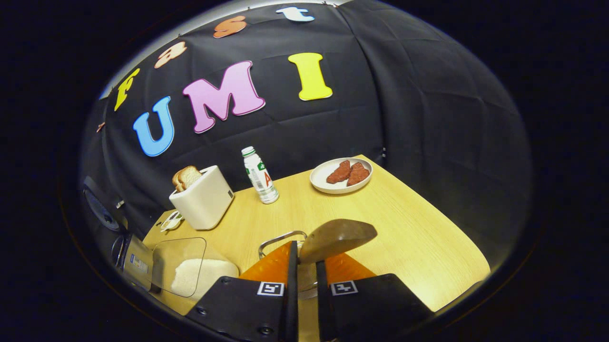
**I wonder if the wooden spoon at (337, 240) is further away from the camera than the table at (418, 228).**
no

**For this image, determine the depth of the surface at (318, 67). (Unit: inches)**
21.1 inches

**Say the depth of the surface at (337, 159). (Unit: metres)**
0.554 metres

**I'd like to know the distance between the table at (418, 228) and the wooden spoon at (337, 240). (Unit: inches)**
10.2 inches

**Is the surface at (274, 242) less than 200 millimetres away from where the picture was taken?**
no

